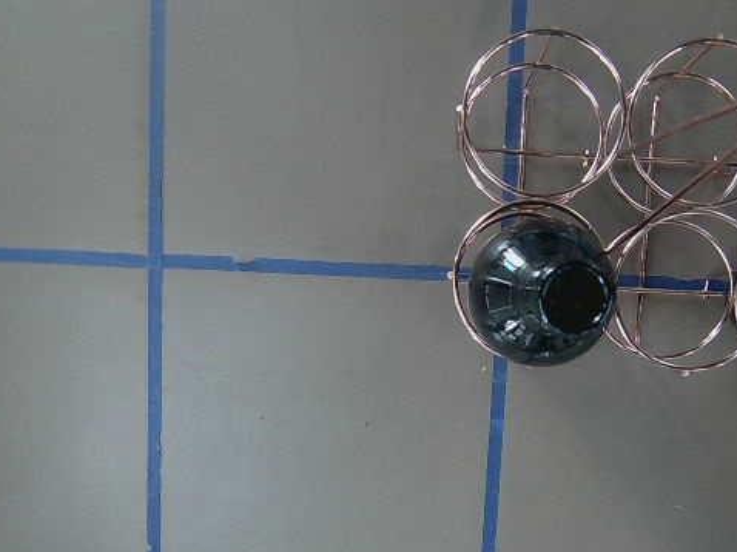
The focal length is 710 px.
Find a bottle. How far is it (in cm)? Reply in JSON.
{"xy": [541, 281], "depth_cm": 24.7}
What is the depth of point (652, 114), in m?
0.483
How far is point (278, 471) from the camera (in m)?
0.515
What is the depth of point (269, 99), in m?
0.483
